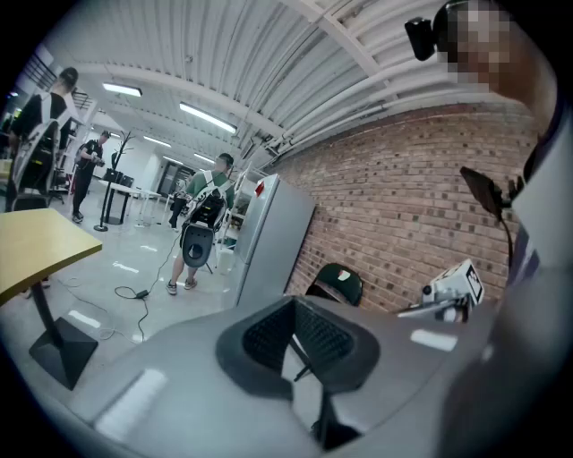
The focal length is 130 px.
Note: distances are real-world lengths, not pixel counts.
Pixel x=212, y=289 and pixel x=208, y=309 sit about 0.4 m from each other.
From where the picture was taken, pixel x=394, y=262 is about 0.7 m away.
From the camera's viewpoint, the closer of pixel x=388, y=207 and pixel x=309, y=244 is pixel x=388, y=207.
Pixel x=208, y=309 appears at a camera distance of 1.1 m.
Along the camera's viewing axis, pixel x=212, y=289 is 1.4 m out.
Pixel x=287, y=252 and pixel x=394, y=262 sit about 0.9 m from each other.
The distance between the camera and pixel x=287, y=252 comes out to 1.3 m.
